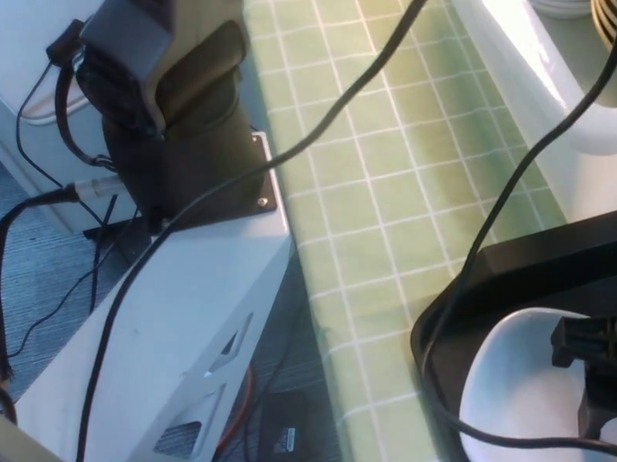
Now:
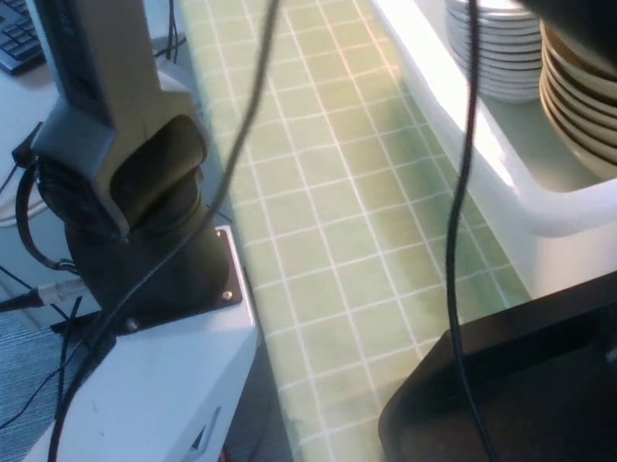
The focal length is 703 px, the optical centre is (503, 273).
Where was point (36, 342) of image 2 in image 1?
[69, 246]
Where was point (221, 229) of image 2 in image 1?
[257, 135]
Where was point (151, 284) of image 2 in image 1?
[187, 185]
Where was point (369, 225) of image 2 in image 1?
[405, 139]
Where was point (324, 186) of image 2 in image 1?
[361, 97]
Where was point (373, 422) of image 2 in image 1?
[404, 335]
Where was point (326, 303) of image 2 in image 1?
[360, 215]
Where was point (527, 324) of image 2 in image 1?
[563, 246]
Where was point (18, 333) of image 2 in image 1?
[51, 237]
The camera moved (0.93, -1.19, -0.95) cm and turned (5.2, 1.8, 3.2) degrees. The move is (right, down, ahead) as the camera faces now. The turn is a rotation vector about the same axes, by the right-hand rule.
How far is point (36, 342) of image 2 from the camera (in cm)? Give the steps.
Same point in image 1: (69, 246)
Lens distortion: small
With the camera's turn undone = (69, 246) rotated by (-5.2, -1.8, -3.2) degrees = (38, 335)
Shift in y = 335 − 342 = -7 px, too small to triangulate
Depth ≈ 144.7 cm
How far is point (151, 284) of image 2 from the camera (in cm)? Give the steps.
Same point in image 1: (187, 185)
Lens distortion: small
With the camera's turn undone = (187, 185) rotated by (-5.2, -1.8, -3.2) degrees = (159, 267)
Shift in y = 267 − 284 = -17 px
Pixels from centre = 267 − 273 = -6 px
Depth = (focal length × move down − pixels from centre × move ahead) ÷ shift = (703 × (-1.19) − (-6) × (-0.95)) ÷ (-17) = (-836.57 − 5.7) ÷ (-17) = -842.27 ÷ (-17) = 49.5 cm
